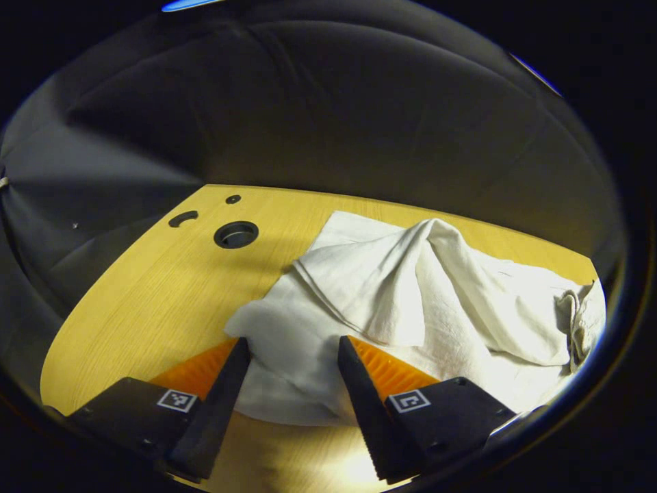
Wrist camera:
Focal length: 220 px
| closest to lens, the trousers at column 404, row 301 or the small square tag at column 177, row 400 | small square tag |
